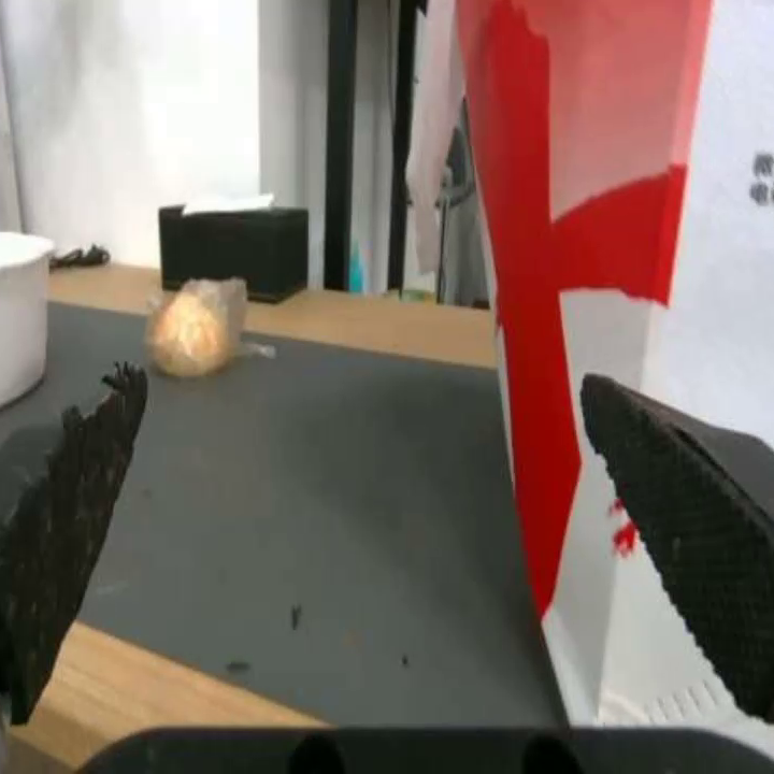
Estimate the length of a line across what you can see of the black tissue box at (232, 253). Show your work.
Actual size ≈ 22.5 cm
Opposite edges: (160, 252), (306, 256)
Size in the image = √((306 - 160)² + (256 - 252)²) = 146 px
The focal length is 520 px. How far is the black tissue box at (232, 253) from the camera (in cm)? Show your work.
Depth = focal length · actual size / size in the image = 520 · 22.5 / 146 = 80.1 cm
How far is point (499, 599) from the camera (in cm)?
28.6
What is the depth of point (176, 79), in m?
0.870
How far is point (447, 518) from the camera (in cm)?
34.3
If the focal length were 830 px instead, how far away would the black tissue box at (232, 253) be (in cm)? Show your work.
Depth = focal length · actual size / size in the image = 830 · 22.5 / 146 = 127.9 cm
